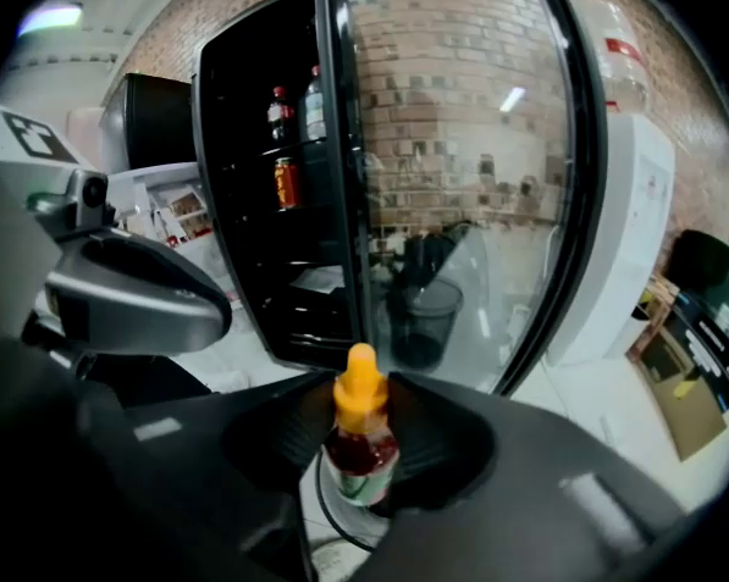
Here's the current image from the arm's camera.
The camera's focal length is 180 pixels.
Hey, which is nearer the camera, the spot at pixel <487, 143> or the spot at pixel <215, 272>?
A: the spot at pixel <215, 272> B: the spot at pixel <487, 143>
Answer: B
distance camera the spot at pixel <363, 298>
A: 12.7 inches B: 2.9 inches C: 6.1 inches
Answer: A
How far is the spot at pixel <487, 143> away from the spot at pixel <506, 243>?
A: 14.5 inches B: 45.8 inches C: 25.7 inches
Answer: A
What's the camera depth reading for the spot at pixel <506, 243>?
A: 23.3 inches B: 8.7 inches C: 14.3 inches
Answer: A
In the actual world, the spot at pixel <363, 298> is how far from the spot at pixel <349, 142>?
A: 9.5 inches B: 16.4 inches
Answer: A
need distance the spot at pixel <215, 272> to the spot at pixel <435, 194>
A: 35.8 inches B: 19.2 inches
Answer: A
